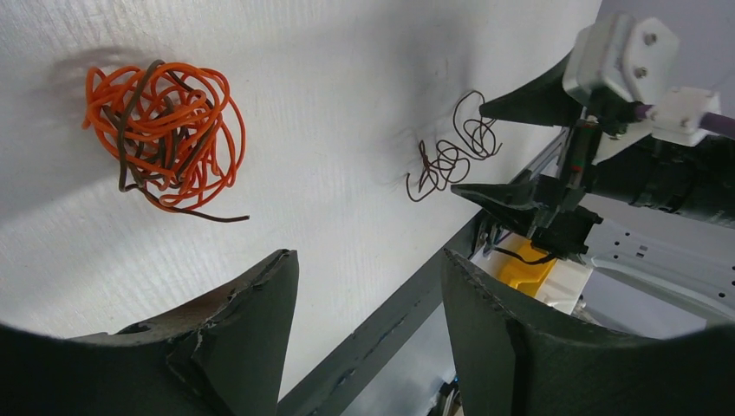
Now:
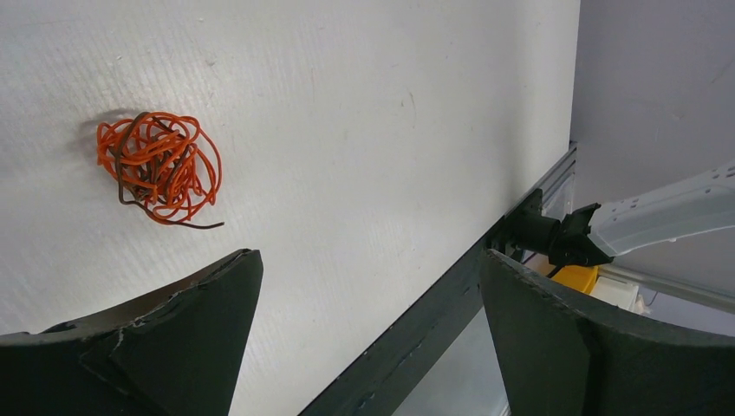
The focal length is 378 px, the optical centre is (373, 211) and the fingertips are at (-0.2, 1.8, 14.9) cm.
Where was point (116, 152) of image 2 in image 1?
[119, 119]
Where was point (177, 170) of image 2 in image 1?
[198, 149]
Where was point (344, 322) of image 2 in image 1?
[341, 305]
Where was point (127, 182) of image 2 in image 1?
[133, 164]
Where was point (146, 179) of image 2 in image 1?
[156, 159]
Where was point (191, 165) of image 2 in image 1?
[213, 140]
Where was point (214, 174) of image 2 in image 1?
[234, 149]
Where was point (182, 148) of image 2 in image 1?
[209, 123]
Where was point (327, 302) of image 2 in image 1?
[329, 285]
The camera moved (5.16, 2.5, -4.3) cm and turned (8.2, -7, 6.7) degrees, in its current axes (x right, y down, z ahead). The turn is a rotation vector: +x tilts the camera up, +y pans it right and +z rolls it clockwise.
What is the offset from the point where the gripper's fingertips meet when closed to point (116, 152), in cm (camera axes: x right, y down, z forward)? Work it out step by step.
In image 1: (119, 119)
Lens distortion: small
With the camera's turn undone = (119, 119) rotated by (-8.2, 7, -6.7) degrees = (180, 204)
Disparity in x = 180 - 116 = 64 px
Pixels from centre = 180 - 373 = -193 px
Depth = (focal length * move right - pixels from centre * move ahead) / disparity = (378 * 5.16 - (-193) * (-4.3)) / 64 = (1950.48 - 829.9) / 64 = 1120.58 / 64 = 17.5 cm
Right of the camera ≈ -12.1 cm
Down from the camera ≈ -2.8 cm
From the fingertips = (right, down, depth) - fingertips = (-12.1, -2.8, 17.5) - (-0.2, 1.8, 14.9) = (-11.9, -4.6, 2.6) cm
Would closing now pinch that exact spot? no
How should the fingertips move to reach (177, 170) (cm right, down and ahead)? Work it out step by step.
In image 1: (198, 149)
Lens distortion: small
With the camera's turn undone = (198, 149) rotated by (-8.2, 7, -6.7) degrees = (250, 222)
Disparity in x = 250 - 177 = 73 px
Pixels from centre = 250 - 373 = -123 px
Depth = (focal length * move right - pixels from centre * move ahead) / disparity = (378 * 5.16 - (-123) * (-4.3)) / 73 = (1950.48 - 528.9) / 73 = 1421.58 / 73 = 19.5 cm
Right of the camera = (x - centre x) * depth / focal length = (177 - 373) * 19.5 / 378 = -10.1 cm
Down from the camera = (y - centre y) * depth / focal length = (170 - 211) * 19.5 / 378 = -2.1 cm
From the fingertips = (right, down, depth) - fingertips = (-10.1, -2.1, 19.5) - (-0.2, 1.8, 14.9) = (-9.9, -3.9, 4.6) cm
Would closing now pinch that exact spot? no
